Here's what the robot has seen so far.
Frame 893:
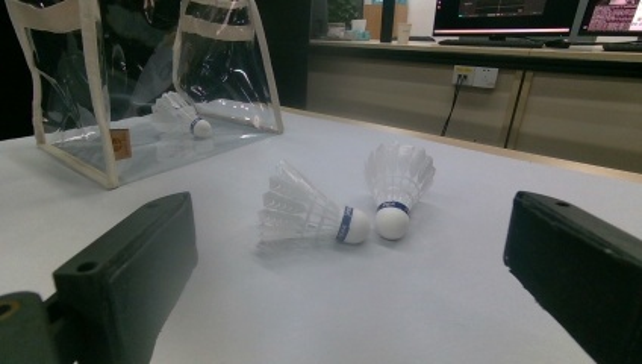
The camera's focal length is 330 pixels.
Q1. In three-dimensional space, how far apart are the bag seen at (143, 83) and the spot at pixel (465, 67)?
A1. roughly 1193 mm

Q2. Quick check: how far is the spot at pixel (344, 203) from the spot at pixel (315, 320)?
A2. Best guess: 136 mm.

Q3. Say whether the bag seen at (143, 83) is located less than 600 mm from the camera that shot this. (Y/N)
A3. Y.

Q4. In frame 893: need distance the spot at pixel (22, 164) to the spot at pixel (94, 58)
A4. Looks like 195 mm.

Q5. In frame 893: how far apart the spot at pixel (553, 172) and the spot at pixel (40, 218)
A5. Around 513 mm.

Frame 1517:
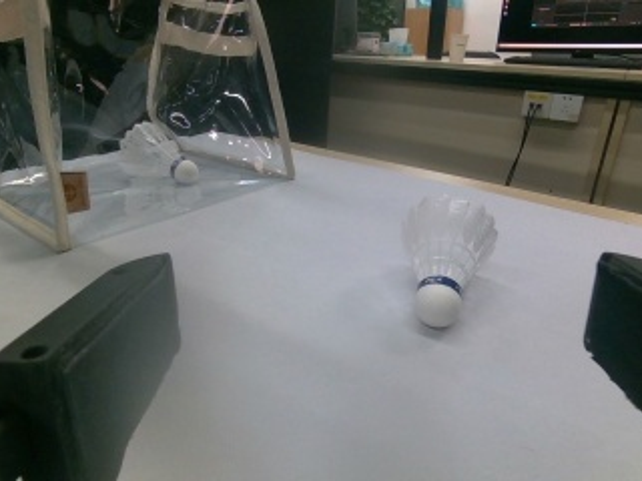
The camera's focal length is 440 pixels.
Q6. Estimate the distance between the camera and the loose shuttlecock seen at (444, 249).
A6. It's 255 mm away.

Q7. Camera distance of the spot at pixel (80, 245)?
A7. 340 mm from the camera.

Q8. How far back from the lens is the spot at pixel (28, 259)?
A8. It's roughly 319 mm from the lens.

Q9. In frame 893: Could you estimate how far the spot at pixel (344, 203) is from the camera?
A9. About 303 mm from the camera.

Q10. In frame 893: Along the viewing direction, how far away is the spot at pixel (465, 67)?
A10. I'd say 1230 mm.

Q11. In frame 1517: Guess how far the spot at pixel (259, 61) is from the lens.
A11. About 442 mm.

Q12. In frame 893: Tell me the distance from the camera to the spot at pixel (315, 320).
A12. It's 182 mm away.

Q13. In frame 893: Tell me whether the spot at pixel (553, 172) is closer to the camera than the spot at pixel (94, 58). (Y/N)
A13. N.

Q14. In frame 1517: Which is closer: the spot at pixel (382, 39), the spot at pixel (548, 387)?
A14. Should be the spot at pixel (548, 387).

